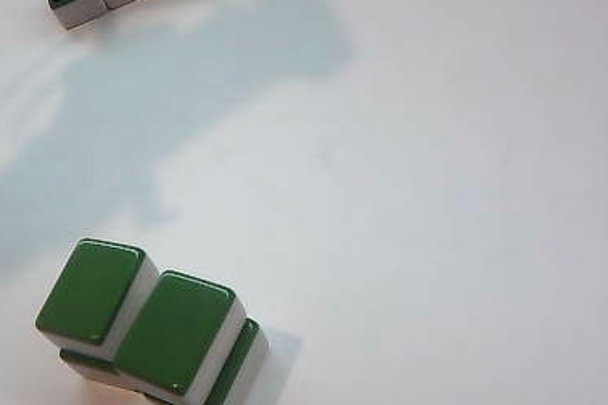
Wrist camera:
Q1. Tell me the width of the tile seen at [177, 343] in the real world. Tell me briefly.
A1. The tile seen at [177, 343] is roughly 36 mm across.

